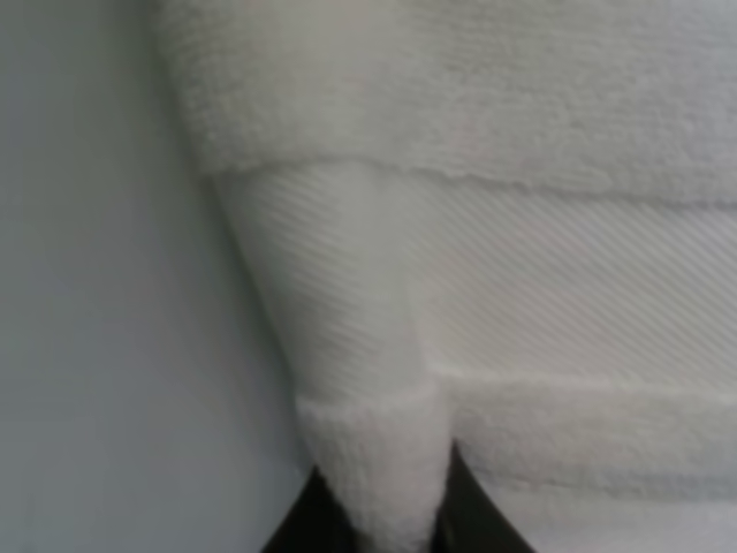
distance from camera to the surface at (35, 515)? 4.6 in
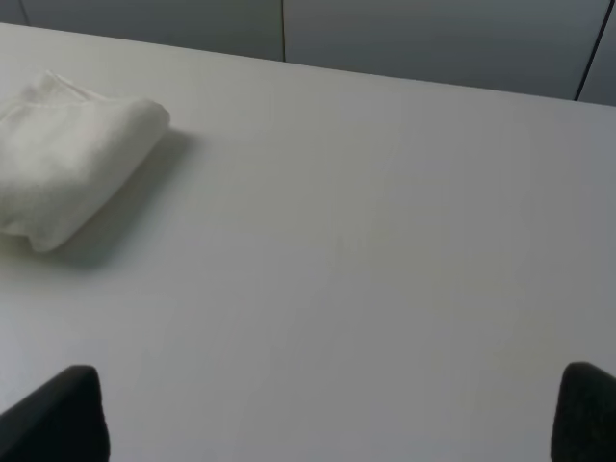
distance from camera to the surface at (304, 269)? 18.0 in
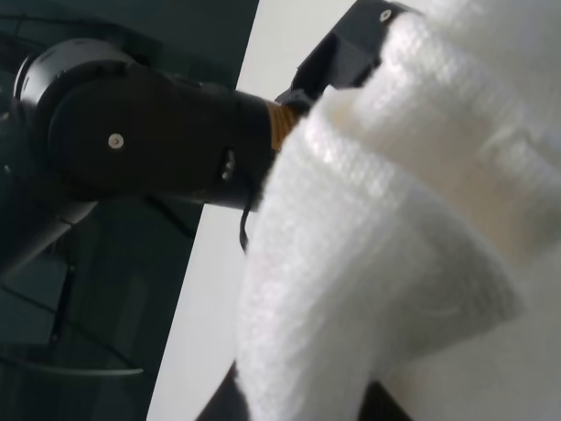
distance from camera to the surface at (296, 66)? 20.0 in
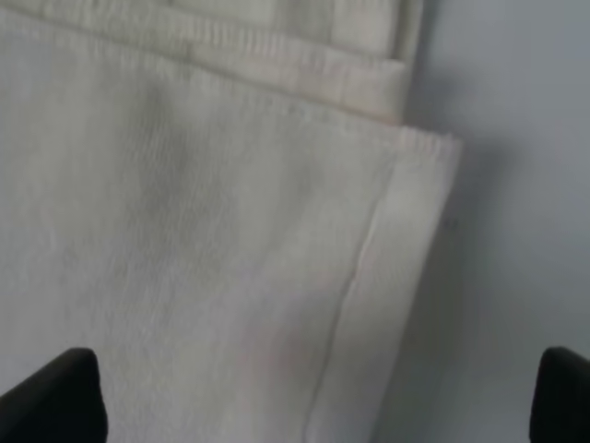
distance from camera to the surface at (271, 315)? 6.9 in
